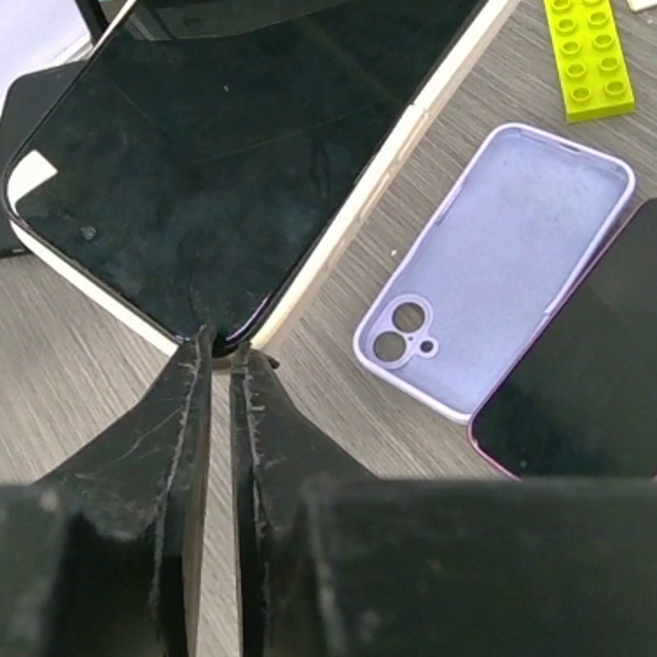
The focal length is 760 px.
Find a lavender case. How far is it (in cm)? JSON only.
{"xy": [509, 243], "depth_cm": 37.1}
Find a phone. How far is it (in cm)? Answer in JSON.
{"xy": [591, 413], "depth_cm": 31.8}
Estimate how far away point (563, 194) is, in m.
0.37
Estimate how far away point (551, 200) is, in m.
0.37
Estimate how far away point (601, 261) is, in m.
0.34
